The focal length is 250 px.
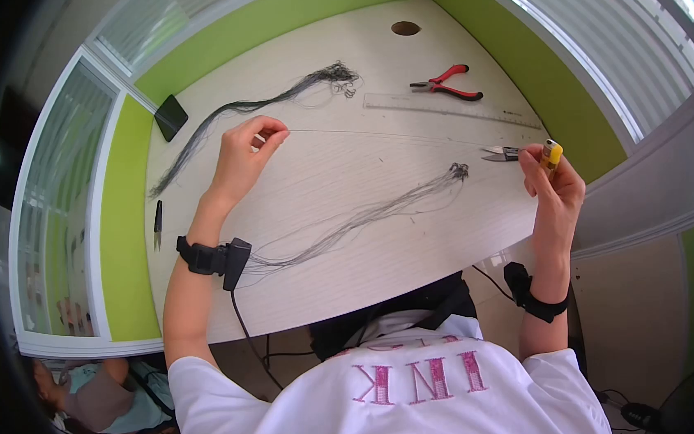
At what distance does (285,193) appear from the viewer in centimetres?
36.3

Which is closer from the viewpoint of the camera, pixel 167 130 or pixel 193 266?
pixel 193 266

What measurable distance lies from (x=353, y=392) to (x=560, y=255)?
24.5cm

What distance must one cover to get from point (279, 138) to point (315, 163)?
7.8cm

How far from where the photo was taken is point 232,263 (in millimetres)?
307

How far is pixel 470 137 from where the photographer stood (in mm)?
332

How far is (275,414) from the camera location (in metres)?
0.176

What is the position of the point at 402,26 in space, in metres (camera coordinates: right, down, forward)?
(0.109, -0.402, 0.413)

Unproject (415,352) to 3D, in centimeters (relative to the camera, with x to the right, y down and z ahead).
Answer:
(7.2, 15.1, 24.2)

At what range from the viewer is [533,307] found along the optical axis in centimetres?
24.6

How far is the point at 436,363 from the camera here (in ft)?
0.711

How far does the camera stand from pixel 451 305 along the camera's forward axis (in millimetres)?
456

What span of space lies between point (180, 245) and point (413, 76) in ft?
1.450

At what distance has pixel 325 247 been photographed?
1.108ft

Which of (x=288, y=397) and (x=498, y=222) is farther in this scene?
(x=498, y=222)

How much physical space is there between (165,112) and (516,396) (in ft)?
2.709

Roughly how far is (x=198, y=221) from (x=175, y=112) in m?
0.409

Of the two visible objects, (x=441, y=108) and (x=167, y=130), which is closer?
(x=441, y=108)

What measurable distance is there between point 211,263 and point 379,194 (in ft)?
0.786

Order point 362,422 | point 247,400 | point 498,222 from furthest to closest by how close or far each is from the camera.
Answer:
point 498,222
point 247,400
point 362,422

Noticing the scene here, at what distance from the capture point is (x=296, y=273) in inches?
13.21

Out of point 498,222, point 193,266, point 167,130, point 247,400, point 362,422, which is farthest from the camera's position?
point 167,130

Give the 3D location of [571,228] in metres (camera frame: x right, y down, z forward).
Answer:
(0.215, 0.014, 0.172)
